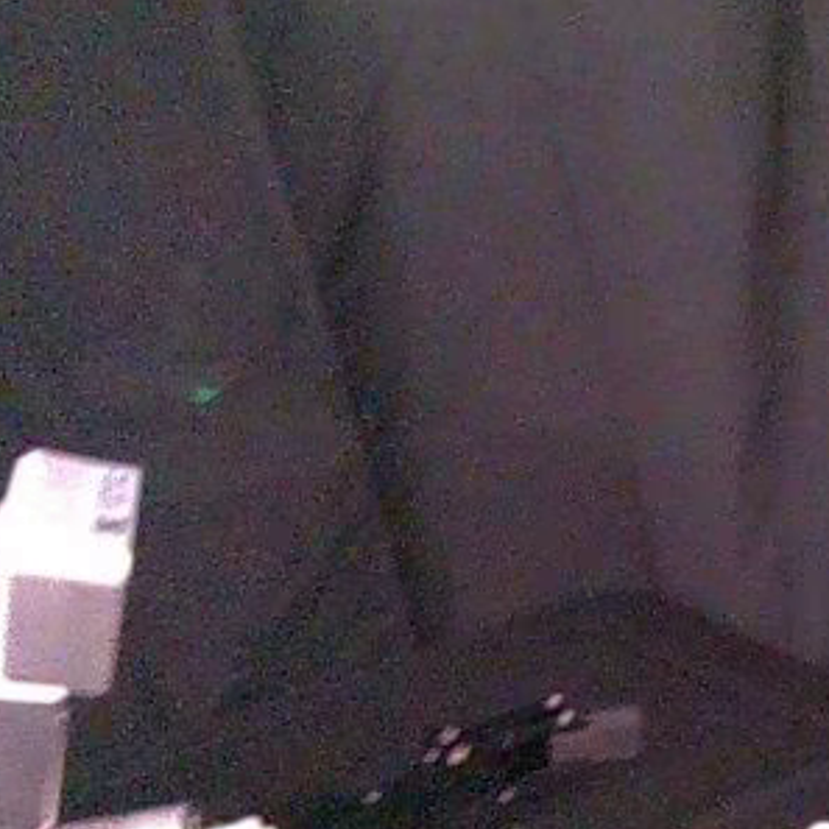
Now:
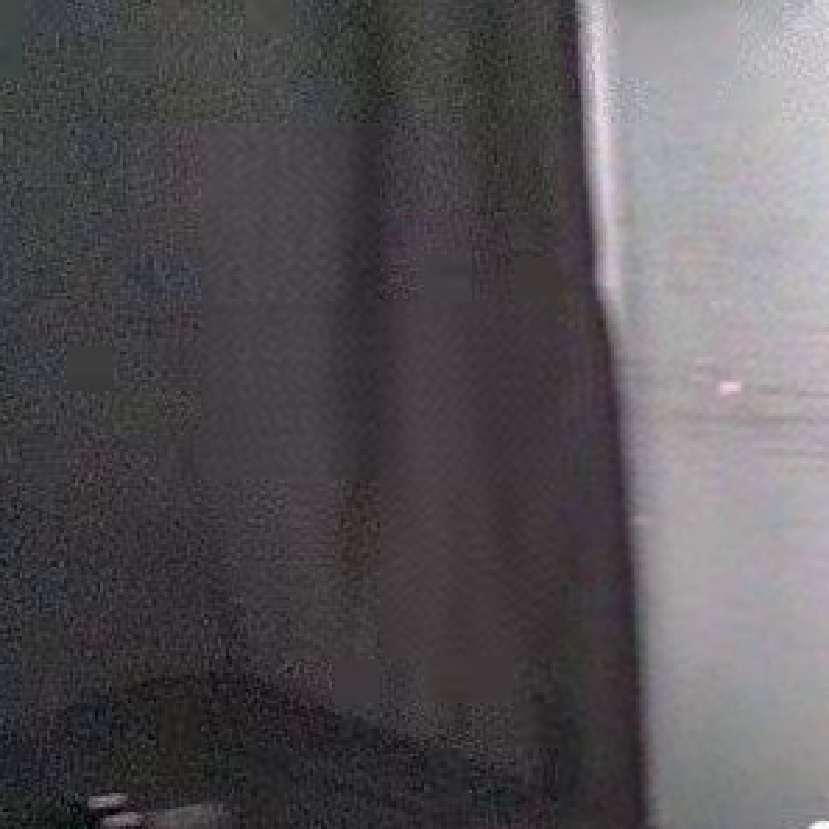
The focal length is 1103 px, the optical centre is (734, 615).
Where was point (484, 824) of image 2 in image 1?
out of view
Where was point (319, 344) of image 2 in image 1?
[726, 288]
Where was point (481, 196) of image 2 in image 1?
out of view
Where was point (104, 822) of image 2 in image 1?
[552, 717]
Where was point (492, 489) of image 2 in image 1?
out of view
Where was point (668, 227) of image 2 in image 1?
out of view
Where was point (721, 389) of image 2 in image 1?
out of view
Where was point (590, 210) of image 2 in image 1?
out of view
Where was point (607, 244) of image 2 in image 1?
out of view
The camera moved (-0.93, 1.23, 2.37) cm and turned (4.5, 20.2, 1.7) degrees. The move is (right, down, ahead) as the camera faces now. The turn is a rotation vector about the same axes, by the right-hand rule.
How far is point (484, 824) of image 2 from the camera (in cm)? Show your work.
In image 1: out of view, so can't triangulate
Estimated depth ≈ 57.8 cm
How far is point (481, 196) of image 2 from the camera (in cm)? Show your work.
In image 1: out of view, so can't triangulate
Estimated depth ≈ 77.6 cm
